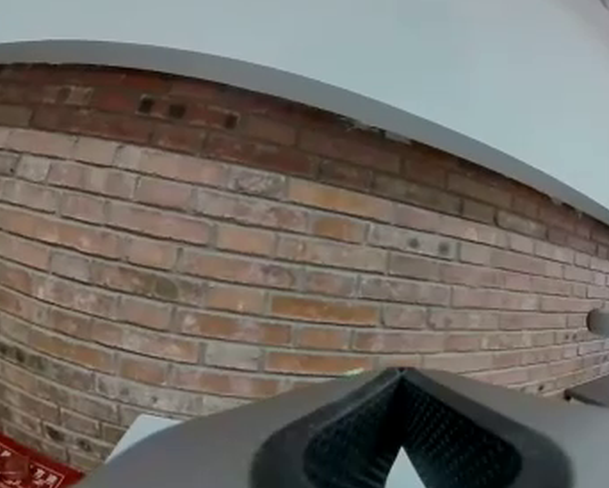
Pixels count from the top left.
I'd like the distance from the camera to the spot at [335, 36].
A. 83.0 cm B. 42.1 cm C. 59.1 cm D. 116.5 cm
B
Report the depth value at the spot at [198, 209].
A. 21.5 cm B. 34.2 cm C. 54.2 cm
C
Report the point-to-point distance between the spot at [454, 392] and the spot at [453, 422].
1.2 cm.
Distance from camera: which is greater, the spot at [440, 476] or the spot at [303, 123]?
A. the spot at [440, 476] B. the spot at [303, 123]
B
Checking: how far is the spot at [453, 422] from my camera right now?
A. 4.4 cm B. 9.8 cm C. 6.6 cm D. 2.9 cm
C
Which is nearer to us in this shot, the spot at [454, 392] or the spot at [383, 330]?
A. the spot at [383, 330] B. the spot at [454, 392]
B
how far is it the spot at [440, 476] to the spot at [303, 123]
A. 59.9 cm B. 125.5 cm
A
